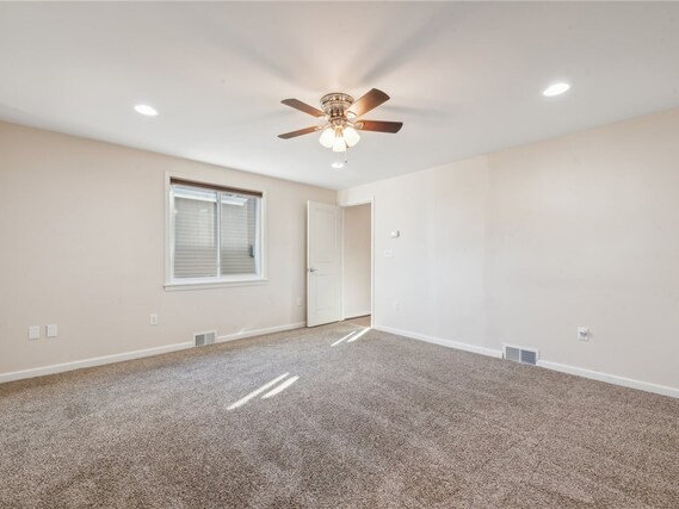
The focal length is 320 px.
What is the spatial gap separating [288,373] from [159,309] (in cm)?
187

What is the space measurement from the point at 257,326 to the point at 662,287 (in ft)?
15.0

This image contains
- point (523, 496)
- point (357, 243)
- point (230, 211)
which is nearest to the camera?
point (523, 496)

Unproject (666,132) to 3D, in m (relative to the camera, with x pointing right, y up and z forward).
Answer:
(2.82, 1.05, 2.73)

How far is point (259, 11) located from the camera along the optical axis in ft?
5.28

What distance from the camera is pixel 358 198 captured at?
5.44m

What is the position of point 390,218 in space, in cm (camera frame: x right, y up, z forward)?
(80, 56, 494)

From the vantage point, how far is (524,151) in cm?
355

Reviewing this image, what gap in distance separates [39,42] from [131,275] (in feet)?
7.92

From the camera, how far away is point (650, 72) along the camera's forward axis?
2.14 metres

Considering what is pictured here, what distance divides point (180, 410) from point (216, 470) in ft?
2.83

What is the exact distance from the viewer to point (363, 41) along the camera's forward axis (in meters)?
1.82

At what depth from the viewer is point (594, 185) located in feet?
10.1

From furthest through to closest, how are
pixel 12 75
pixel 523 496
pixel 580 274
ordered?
pixel 580 274 → pixel 12 75 → pixel 523 496

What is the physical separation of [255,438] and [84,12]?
2591 mm

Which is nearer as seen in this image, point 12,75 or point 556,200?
point 12,75

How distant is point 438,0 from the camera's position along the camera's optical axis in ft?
5.08

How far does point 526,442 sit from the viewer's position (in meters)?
2.01

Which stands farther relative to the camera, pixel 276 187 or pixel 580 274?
pixel 276 187

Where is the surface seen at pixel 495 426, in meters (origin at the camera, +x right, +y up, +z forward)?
(1.09, -1.20, 2.21)

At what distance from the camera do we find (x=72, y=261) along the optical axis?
3255 mm

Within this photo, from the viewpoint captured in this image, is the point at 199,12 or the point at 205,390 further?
the point at 205,390

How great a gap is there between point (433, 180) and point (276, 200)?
239 centimetres
